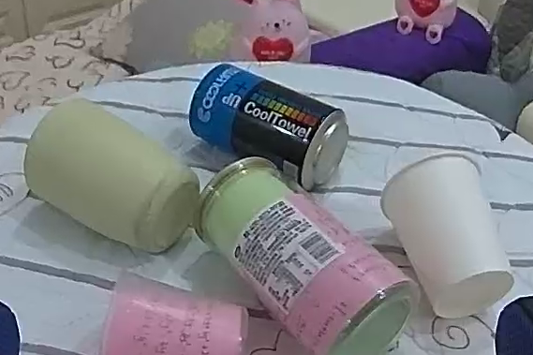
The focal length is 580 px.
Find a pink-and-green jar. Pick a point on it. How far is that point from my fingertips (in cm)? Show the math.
Where the fingertips would meet: pixel (252, 285), depth ≈ 13.1 cm
Pink-and-green jar: pixel (303, 263), depth ≈ 28.7 cm
Ahead = object depth - fingertip depth = 28.7 - 13.1 = 15.6 cm
Right of the fingertips ≈ 2.6 cm
Down from the fingertips ≈ 3.0 cm
Distance = sqrt(ahead^2 + right^2 + down^2) = sqrt(15.6^2 + 2.6^2 + 3.0^2) = 16.1 cm
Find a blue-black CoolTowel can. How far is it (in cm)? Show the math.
Pixel: (266, 119)
Edge pixels: (194, 91), (341, 157)
Size in pixels = sqrt((341 - 194)^2 + (157 - 91)^2) = 161 px
Actual size ≈ 12.1 cm
Depth = focal length * actual size / size in pixels = 580 * 12.1 / 161 = 43.6 cm
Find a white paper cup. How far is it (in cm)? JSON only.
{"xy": [443, 230], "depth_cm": 32.2}
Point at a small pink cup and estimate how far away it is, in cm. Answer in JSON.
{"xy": [171, 352], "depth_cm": 25.2}
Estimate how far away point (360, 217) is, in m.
0.40
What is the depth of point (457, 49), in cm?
97.7
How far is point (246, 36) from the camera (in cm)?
79.3
